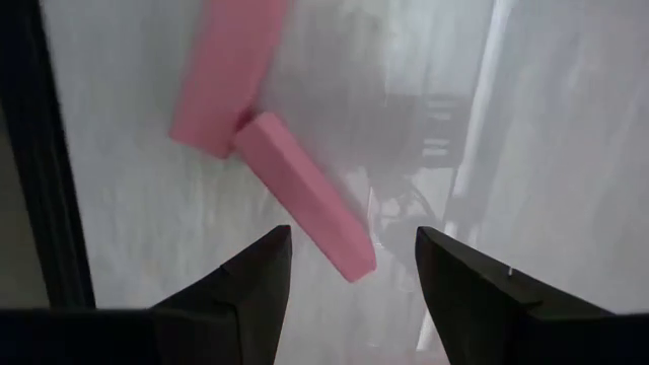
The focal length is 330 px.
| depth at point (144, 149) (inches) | 6 |
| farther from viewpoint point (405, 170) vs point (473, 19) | point (405, 170) |
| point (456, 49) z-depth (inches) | 5 |
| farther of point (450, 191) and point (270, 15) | point (450, 191) |
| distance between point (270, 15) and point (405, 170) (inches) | 3 |
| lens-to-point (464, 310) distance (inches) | 3 |
